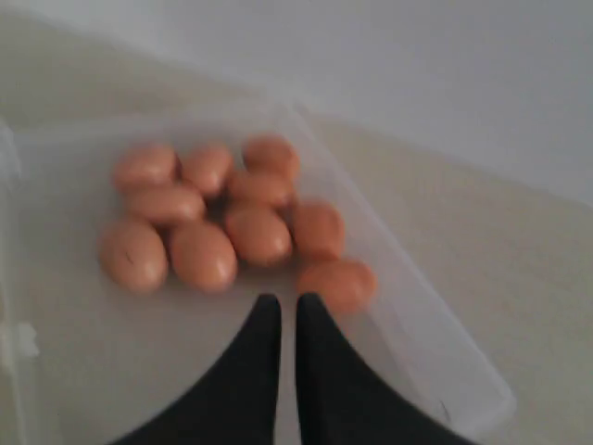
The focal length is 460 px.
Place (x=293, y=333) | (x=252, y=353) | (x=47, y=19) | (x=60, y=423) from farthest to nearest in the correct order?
1. (x=47, y=19)
2. (x=293, y=333)
3. (x=60, y=423)
4. (x=252, y=353)

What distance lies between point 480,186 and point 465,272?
11.6cm

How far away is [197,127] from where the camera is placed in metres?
0.472

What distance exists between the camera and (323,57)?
1.494ft

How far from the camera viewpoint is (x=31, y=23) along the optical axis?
567 mm

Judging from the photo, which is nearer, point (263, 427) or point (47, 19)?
point (263, 427)

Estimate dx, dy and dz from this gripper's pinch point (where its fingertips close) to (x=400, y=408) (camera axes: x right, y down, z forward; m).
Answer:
(0.017, 0.000, -0.049)

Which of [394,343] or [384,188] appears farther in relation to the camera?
[384,188]

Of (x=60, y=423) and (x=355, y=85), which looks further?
(x=355, y=85)

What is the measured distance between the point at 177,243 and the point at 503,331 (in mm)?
254

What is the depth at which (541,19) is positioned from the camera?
35.6 centimetres

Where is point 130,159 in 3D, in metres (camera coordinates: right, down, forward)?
(-0.130, -0.034, 0.362)

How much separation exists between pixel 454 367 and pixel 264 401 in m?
0.295

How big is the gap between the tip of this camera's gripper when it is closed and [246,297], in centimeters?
22.7

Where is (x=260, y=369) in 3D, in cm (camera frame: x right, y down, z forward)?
(-0.6, 3.0, 8.2)

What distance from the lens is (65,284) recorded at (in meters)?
0.328

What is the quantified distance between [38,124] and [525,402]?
18.83 inches

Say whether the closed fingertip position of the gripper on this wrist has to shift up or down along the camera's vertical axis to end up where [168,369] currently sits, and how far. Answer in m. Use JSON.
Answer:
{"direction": "down", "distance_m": 0.076}

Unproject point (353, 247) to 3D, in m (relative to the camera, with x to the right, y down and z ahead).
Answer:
(0.050, 0.038, 0.390)

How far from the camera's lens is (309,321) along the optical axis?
0.329ft

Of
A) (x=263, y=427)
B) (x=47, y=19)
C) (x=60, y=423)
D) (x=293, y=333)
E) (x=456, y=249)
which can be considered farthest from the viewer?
(x=47, y=19)

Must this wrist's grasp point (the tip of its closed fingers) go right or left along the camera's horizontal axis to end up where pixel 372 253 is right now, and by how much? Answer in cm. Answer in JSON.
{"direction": "right", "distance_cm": 6.6}

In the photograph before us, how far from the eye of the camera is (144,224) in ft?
1.063

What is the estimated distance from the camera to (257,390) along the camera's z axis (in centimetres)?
7.5

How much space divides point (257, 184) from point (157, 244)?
0.092 meters

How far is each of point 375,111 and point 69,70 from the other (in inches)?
13.48

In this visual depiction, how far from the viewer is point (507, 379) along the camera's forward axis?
0.328m
